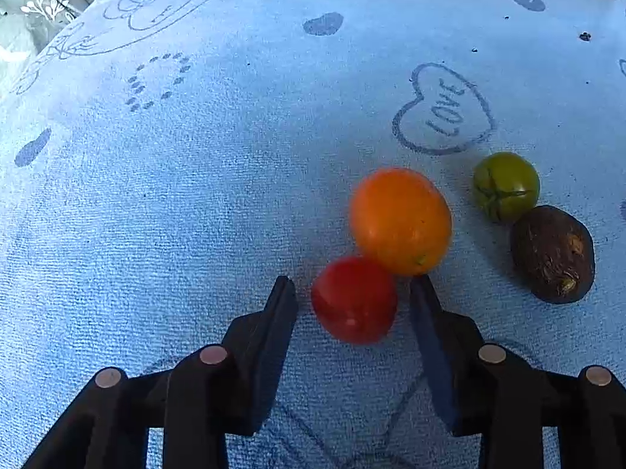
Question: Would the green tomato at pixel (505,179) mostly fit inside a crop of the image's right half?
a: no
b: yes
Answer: b: yes

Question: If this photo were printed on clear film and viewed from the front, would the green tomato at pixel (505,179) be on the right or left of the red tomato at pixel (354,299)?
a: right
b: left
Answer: a: right

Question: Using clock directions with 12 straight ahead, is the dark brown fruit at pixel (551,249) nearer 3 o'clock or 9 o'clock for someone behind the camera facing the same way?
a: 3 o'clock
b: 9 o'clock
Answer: a: 3 o'clock

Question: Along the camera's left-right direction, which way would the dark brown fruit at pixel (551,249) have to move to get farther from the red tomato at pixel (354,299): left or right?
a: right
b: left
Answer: a: right

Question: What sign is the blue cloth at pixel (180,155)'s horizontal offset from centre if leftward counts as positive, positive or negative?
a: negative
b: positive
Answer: b: positive

